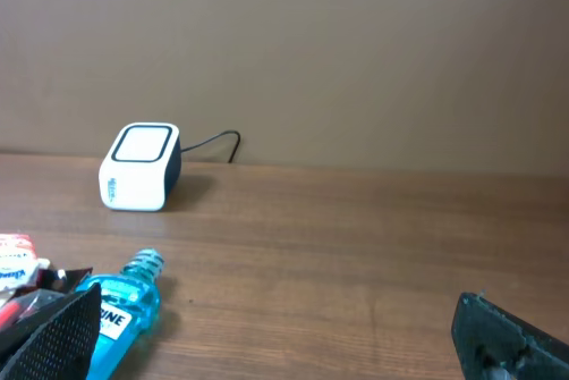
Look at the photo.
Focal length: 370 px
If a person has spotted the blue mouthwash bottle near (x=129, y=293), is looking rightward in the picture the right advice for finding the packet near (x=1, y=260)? No.
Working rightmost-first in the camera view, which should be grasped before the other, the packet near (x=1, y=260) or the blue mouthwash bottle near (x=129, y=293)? The blue mouthwash bottle.
